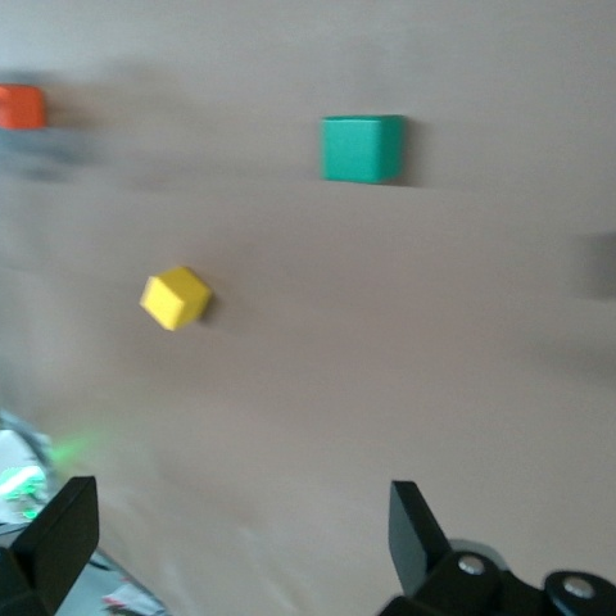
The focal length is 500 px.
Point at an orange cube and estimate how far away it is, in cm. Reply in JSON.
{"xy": [14, 105], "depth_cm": 62.1}
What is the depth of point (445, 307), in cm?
43.7
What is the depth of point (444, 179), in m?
0.403
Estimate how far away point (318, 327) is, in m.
0.519
